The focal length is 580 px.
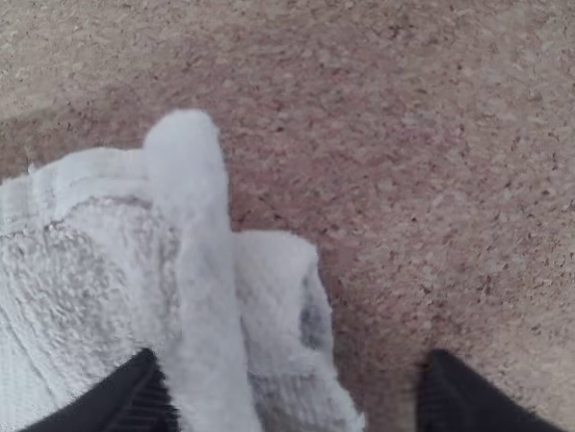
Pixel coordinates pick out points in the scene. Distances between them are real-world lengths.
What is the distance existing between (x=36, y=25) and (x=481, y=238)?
3.63 inches

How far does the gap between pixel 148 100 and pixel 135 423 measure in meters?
0.05

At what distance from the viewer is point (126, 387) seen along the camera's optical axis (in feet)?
0.24

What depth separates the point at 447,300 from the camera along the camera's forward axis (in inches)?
3.85

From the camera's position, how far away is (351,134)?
0.09 m

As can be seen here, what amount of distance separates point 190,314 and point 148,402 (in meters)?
0.02

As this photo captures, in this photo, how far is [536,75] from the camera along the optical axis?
0.288 feet

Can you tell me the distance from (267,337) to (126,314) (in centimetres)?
2.5

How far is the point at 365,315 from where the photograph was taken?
0.328 ft

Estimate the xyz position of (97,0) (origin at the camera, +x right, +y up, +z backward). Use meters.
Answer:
(-0.035, 0.040, -0.093)

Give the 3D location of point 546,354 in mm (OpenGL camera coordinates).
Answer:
(50, -26, -98)

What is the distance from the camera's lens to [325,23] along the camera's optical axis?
0.296ft

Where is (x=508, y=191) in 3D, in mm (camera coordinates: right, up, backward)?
(38, 5, -93)

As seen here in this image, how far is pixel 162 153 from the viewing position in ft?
0.30

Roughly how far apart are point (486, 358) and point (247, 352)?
0.04 meters

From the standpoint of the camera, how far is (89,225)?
9.2 centimetres

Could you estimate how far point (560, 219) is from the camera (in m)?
0.09

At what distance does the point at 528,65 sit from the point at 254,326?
0.07 m
